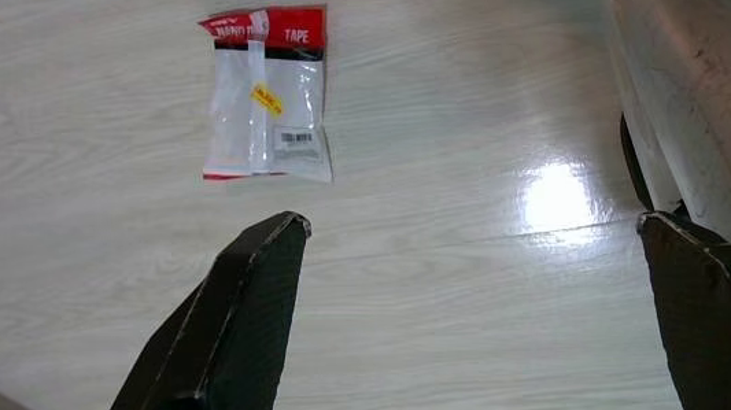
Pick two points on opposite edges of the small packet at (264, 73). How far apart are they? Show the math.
Physical size ~ 15.5 cm
Opposite edges: (263, 9), (267, 173)
Size in pixels = sqrt((267 - 263)**2 + (173 - 9)**2) = 164 px
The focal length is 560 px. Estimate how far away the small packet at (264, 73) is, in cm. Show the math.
Distance = focal length * physical size / size in pixels = 560 * 15.5 / 164 = 52.9 cm
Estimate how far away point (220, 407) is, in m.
0.068
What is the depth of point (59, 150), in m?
0.595
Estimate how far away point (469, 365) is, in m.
0.574
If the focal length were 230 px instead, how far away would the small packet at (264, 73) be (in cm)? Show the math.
Distance = focal length * physical size / size in pixels = 230 * 15.5 / 164 = 21.7 cm
